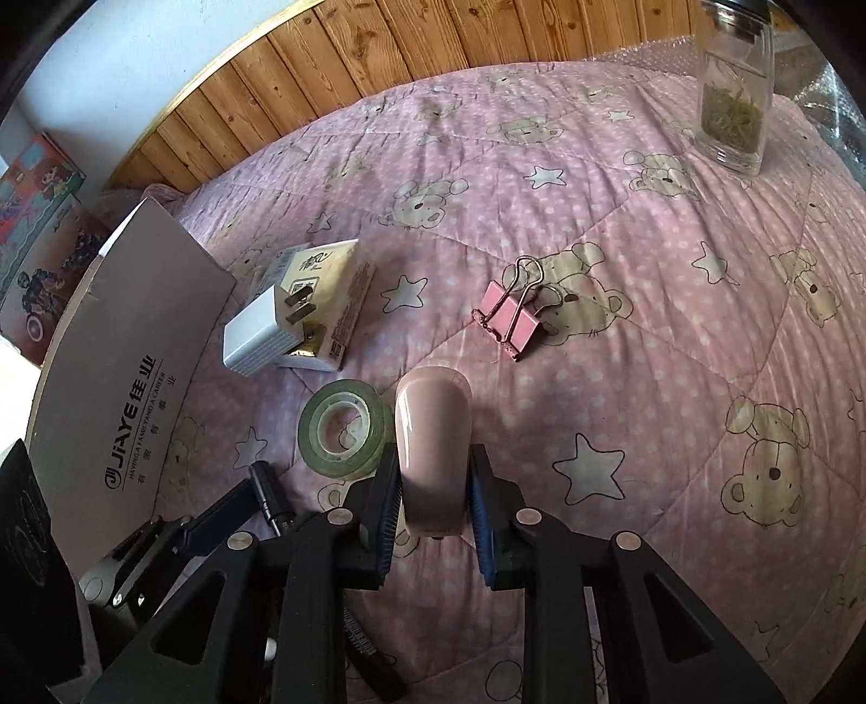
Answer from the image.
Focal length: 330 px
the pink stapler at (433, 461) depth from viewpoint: 10 centimetres
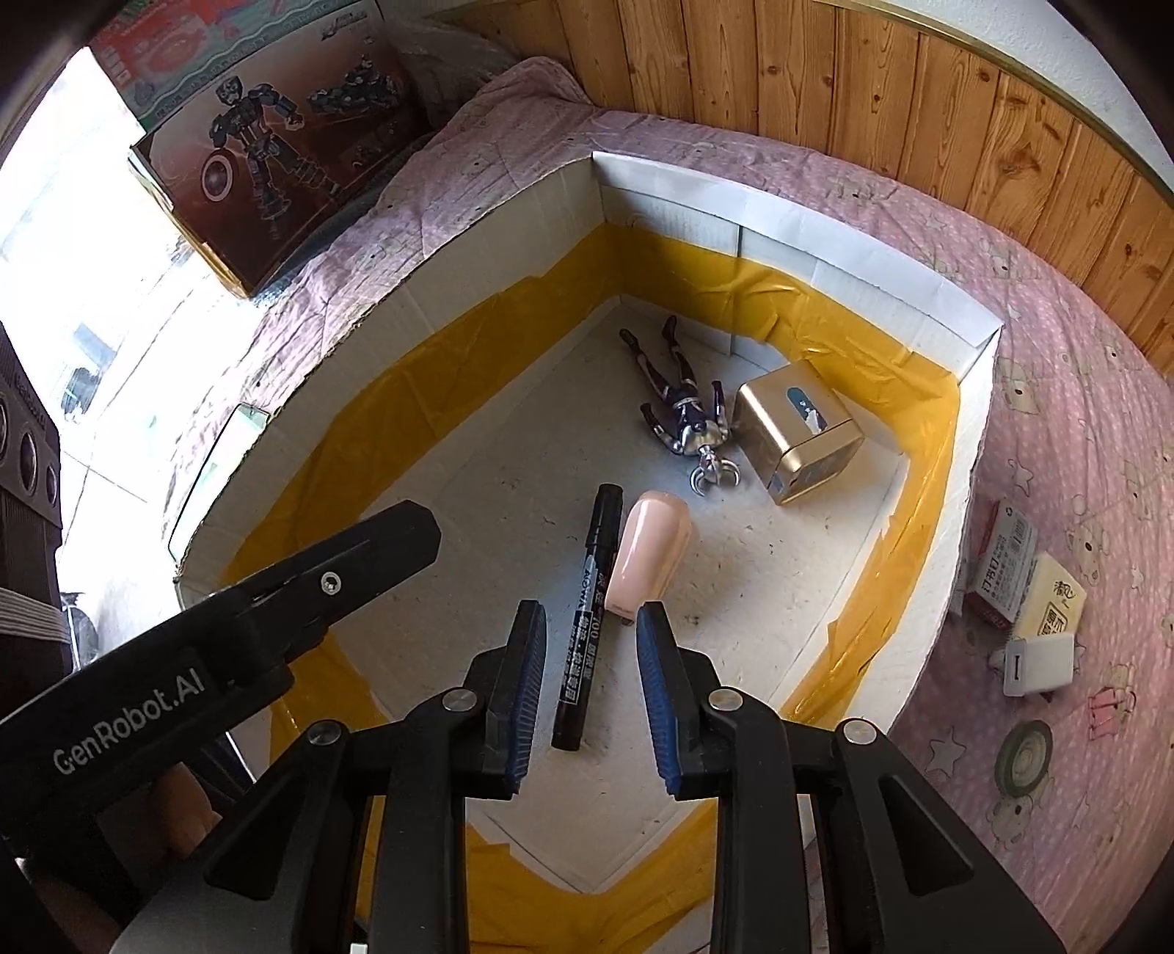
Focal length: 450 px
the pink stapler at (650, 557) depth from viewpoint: 19 centimetres
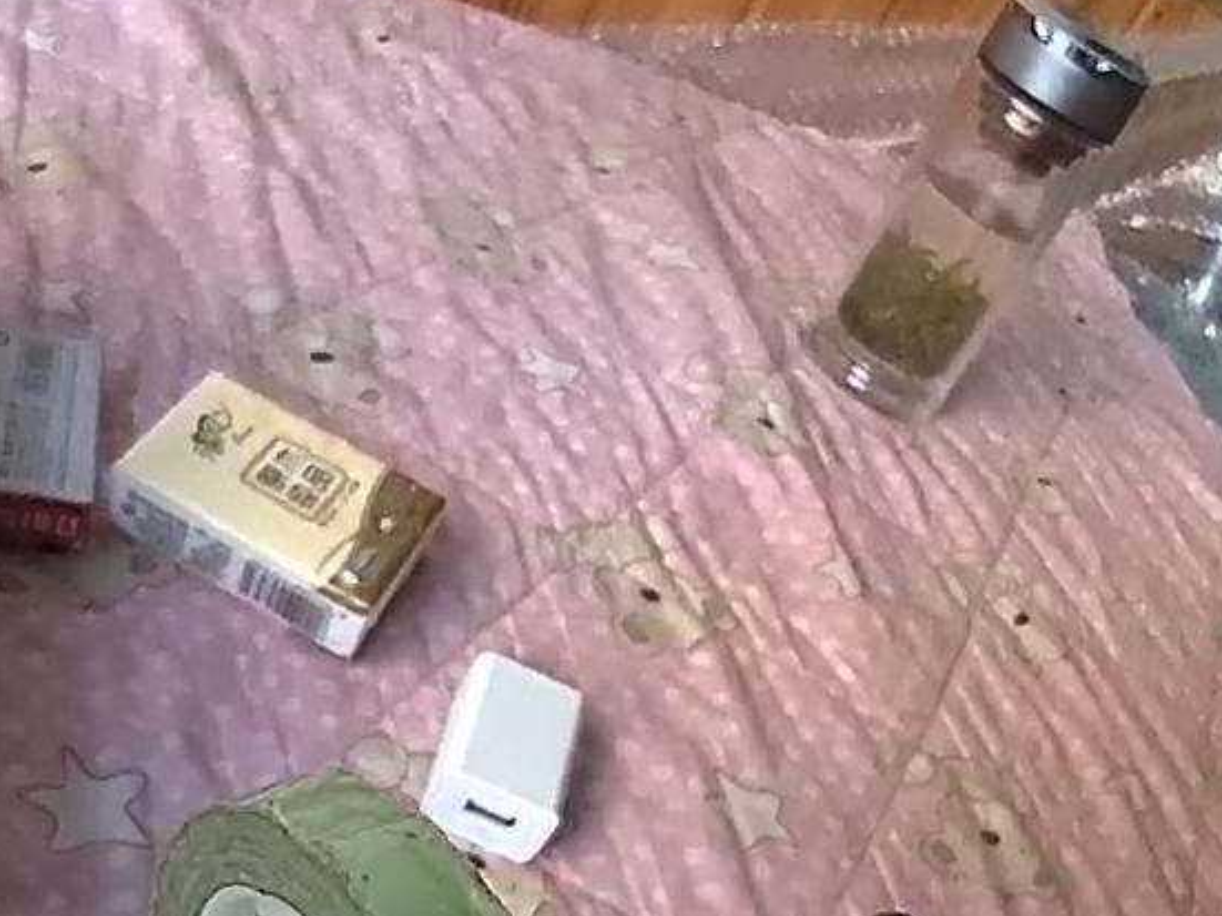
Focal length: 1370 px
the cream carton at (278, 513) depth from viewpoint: 34 centimetres
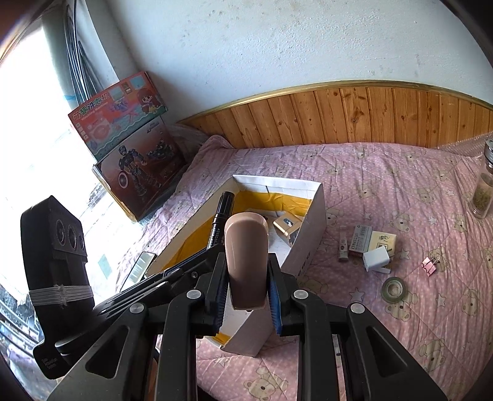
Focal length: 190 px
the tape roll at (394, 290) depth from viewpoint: 23 centimetres
